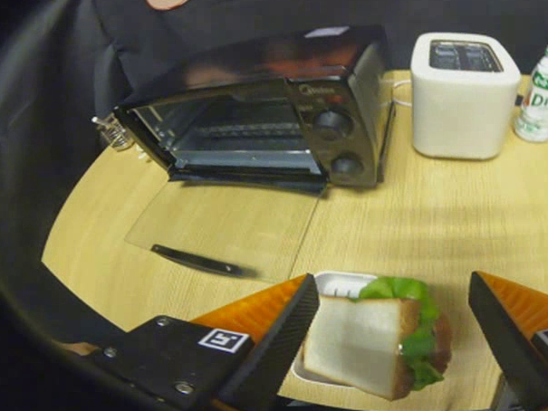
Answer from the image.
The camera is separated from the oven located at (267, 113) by 18.1 in.
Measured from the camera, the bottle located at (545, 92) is 8.5 in away.
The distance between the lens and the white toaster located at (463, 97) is 9.4 in.
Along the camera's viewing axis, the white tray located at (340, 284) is 10.6 in out.
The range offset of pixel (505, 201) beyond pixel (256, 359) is 7.0 in.
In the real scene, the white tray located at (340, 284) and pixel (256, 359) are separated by 7.8 in, point to point.
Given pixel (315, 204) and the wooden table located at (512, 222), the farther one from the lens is pixel (315, 204).
